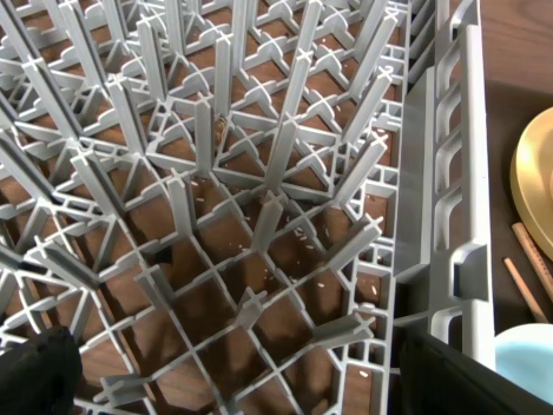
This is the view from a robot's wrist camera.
Question: What does the arm have to do, in the gripper's frame, to bring its fingertips to the blue bowl at pixel [552, 360]? Reply in plain English.
Answer: It needs 19.1 cm right, 11.0 cm down and 9.8 cm forward.

